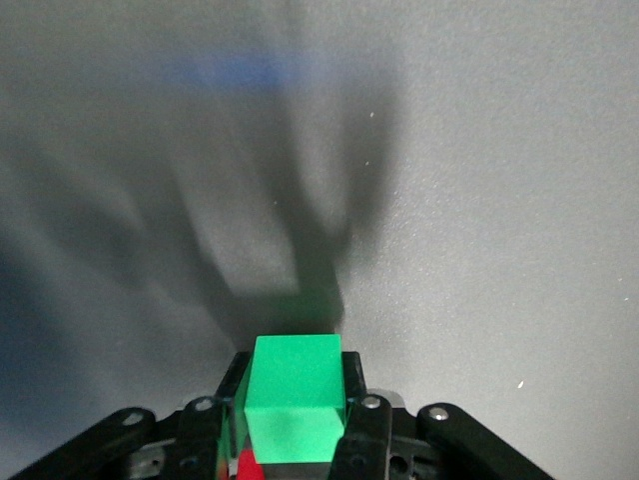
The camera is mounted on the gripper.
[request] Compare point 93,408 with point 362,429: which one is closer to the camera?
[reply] Point 362,429.
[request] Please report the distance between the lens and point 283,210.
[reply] 13.8 centimeters.
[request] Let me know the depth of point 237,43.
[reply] Looks like 10.9 centimeters.
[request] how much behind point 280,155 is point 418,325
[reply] My estimate is 4.3 centimeters.
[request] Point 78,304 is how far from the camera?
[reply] It's 15.9 centimeters away.
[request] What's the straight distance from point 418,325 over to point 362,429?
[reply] Around 7.8 centimeters.
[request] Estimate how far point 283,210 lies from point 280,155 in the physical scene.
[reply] Somewhere around 2.0 centimeters.
